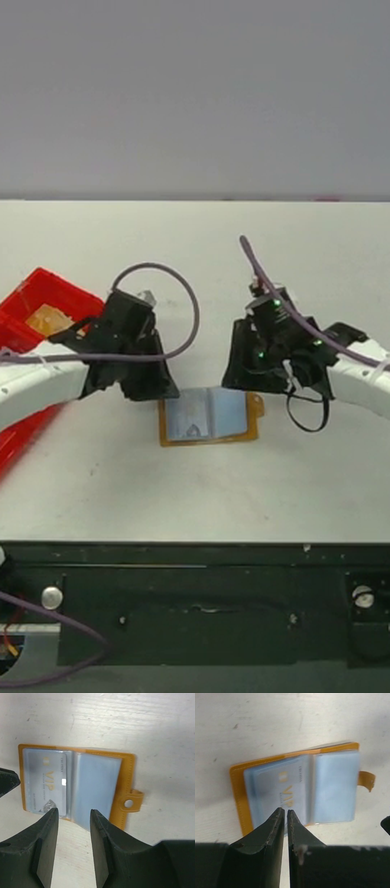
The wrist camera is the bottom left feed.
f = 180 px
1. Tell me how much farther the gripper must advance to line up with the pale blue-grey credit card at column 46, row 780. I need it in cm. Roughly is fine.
9 centimetres
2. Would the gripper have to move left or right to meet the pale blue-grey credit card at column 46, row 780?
left
